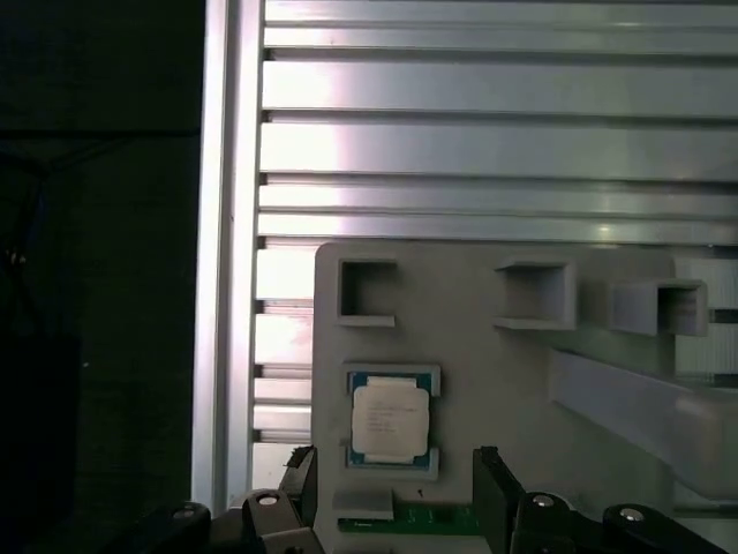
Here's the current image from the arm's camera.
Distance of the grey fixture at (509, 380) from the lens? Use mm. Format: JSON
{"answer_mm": 273}
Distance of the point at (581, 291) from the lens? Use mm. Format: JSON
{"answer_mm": 274}
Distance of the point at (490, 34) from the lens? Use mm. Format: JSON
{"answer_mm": 284}
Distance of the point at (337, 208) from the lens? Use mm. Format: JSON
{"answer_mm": 286}
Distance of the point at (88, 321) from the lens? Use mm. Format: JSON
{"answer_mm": 1128}
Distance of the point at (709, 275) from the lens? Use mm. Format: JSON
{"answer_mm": 279}
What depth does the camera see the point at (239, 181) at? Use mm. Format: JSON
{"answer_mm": 285}
